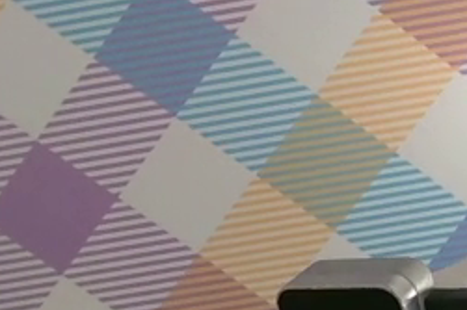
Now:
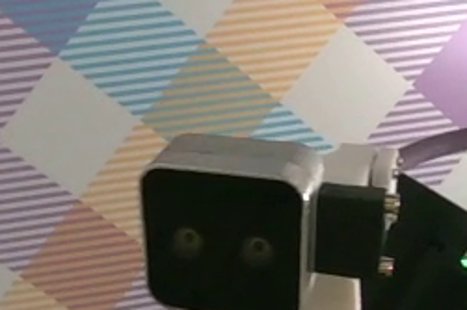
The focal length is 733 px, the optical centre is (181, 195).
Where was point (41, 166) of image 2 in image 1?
[162, 222]
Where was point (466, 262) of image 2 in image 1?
moved
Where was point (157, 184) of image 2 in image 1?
moved
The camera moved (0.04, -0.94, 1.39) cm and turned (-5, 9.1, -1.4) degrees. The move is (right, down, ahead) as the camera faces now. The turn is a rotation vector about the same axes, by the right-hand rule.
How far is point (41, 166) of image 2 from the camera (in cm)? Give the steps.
Match in image 1: (162, 222)
Lens distortion: small
Corrected for the turn = (162, 222) rotated by (5, -9.1, 1.4) degrees = (44, 156)
Shift in y = 156 - 166 = -10 px
Pixels from centre = 156 - 195 = -39 px
Depth = (focal length * move down - pixels from centre * move ahead) / shift = (733 * (-0.94) - (-39) * 1.39) / (-10) = (-689.02 - (-54.21)) / (-10) = -634.81 / (-10) = 63.5 cm
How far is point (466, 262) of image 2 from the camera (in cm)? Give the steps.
Match in image 1: it moved, so can't triangulate
Depth by eye ~ 24.6 cm
